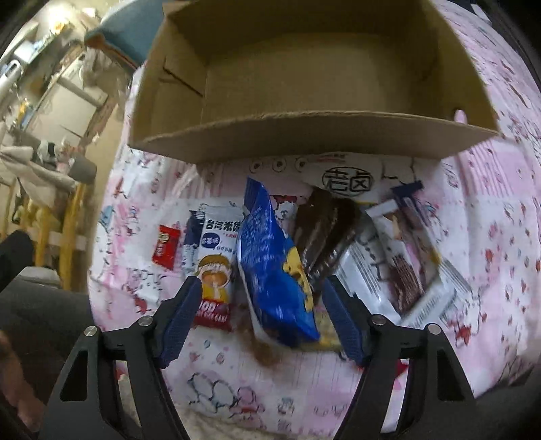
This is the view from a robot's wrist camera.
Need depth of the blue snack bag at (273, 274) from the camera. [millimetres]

approx. 107 millimetres

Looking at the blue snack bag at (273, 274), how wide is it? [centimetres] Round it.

approx. 4 centimetres

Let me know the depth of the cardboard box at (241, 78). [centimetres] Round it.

approx. 21 centimetres

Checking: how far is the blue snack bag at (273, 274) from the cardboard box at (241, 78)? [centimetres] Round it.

approx. 23 centimetres

